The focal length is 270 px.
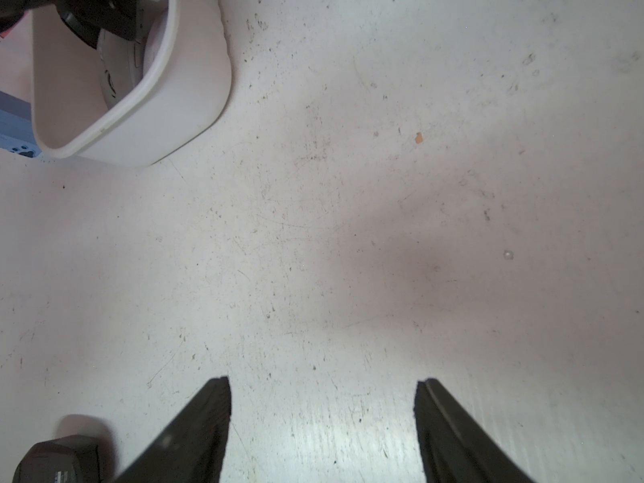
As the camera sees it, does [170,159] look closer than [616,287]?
No

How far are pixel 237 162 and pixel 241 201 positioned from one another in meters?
0.032

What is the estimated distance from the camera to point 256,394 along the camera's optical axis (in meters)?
0.192

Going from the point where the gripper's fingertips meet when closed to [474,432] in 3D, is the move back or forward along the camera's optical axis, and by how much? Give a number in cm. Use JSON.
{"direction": "back", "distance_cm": 2.5}

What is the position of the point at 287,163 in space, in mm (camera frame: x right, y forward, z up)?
(-25, 203, 54)

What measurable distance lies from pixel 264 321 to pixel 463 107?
0.183m

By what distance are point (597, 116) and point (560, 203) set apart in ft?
0.146

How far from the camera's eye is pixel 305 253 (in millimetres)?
189

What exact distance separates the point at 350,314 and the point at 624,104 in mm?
174

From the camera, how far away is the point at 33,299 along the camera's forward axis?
1.044ft

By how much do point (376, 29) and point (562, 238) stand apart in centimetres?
16.7

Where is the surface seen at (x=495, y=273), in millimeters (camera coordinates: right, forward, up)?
(93, 143, -16)

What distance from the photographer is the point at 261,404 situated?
18.9cm

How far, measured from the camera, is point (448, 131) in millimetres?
160

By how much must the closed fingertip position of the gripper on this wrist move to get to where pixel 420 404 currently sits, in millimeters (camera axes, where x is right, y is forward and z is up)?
(31, -1, -3)

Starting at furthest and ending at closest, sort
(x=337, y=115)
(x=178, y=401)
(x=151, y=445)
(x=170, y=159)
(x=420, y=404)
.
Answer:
(x=170, y=159)
(x=178, y=401)
(x=337, y=115)
(x=420, y=404)
(x=151, y=445)

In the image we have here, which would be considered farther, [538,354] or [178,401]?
[178,401]

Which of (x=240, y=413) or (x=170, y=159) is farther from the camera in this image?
(x=170, y=159)

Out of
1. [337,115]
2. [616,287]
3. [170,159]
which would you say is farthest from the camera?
[170,159]

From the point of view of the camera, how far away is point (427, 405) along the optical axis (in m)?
0.089

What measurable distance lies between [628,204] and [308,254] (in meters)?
0.169

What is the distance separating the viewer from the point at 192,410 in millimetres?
78

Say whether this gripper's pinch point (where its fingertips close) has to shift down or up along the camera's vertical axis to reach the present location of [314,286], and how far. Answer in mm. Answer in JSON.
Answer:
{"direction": "up", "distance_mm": 22}

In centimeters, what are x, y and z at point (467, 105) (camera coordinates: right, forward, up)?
(8.6, 15.8, 7.5)

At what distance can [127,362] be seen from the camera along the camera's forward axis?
24.6 cm

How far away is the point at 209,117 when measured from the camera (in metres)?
0.223

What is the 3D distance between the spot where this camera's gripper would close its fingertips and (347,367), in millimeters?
78
